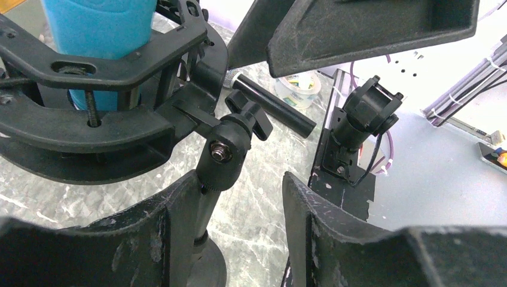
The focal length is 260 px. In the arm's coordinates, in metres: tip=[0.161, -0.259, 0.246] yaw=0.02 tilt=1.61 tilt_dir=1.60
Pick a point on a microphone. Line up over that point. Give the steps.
Microphone: pixel (284, 113)
Going straight down, the gripper lands at: (242, 175)
Error right in the image ≈ 0.124 m
Error up in the image ≈ 0.307 m
Image right, in the arm's axes = (cos(yaw), sin(yaw)) = (cos(0.02), sin(0.02)) = (1.000, 0.020)
Image up, in the arm's axes = (-sin(yaw), cos(yaw)) = (-0.020, 1.000)
Move = error right × image right + error up × image up = 0.124 × (1.000, 0.020) + 0.307 × (-0.020, 1.000) = (0.118, 0.309) m
Target = tip + move = (0.161, -0.259) + (0.118, 0.309) = (0.279, 0.050) m
Distance to move = √(0.118² + 0.309²) = 0.331 m
Already lined up (within 0.02 m)? 0.331 ≥ 0.02, so no
